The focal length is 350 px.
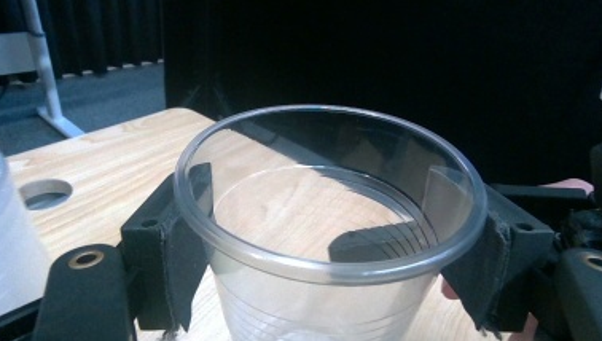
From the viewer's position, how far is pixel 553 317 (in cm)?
6.8

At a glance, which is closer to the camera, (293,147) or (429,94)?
(293,147)

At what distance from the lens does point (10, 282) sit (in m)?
0.08

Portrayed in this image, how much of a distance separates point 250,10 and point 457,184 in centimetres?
123.8

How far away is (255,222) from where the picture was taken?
0.449ft

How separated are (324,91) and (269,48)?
25.7 centimetres

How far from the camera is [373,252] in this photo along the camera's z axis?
0.434 feet

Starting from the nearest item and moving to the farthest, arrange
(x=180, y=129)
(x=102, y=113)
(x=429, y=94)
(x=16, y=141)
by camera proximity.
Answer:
(x=180, y=129) < (x=429, y=94) < (x=16, y=141) < (x=102, y=113)

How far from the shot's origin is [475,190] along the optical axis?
0.08m

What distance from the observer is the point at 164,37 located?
131.1 cm

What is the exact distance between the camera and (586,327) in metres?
0.05

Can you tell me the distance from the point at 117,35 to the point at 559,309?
245.5 centimetres

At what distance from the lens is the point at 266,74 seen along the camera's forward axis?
125.1 cm

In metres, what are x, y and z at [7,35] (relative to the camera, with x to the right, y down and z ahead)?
(-1.144, -0.524, 1.303)

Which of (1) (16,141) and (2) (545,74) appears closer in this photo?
(2) (545,74)

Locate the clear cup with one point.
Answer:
[324,250]

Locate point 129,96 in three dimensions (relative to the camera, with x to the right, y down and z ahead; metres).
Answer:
(-0.959, -0.415, 1.902)

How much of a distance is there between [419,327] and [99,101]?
6.471 ft
